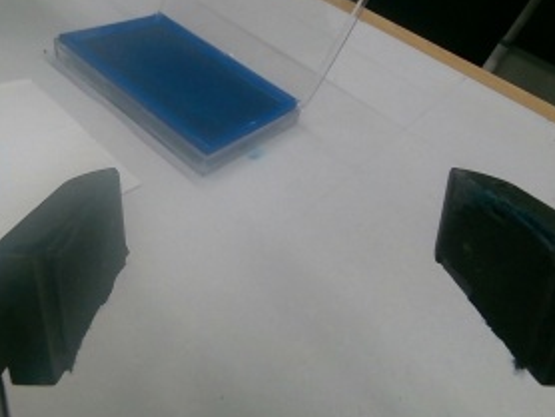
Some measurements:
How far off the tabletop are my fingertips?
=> I'd estimate 7.8 cm.
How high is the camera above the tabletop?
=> The camera is at 15.6 cm.
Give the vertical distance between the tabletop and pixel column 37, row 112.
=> It's 0.0 cm up.
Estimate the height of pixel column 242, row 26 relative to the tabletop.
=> It's 2.9 cm up.
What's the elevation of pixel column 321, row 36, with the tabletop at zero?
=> It's 5.0 cm up.
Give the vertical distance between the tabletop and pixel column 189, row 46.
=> It's 1.6 cm up.
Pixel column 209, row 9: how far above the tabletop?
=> It's 2.7 cm up.
